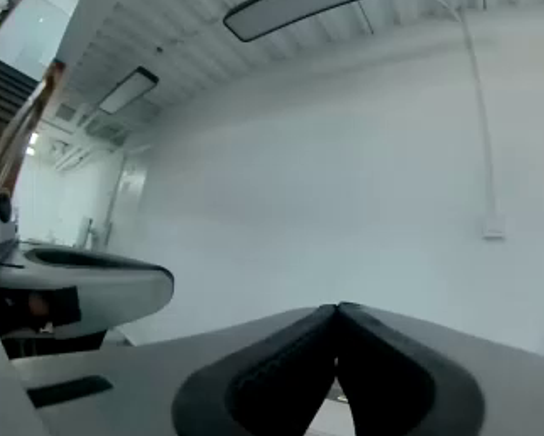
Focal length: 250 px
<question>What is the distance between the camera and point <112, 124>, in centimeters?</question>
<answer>222.3</answer>
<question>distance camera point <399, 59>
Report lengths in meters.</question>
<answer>0.893</answer>
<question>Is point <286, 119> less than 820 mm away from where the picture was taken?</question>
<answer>no</answer>
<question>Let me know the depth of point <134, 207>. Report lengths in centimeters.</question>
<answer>193.8</answer>
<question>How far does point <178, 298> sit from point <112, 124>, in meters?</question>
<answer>1.797</answer>
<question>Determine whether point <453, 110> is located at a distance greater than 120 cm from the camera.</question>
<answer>no</answer>
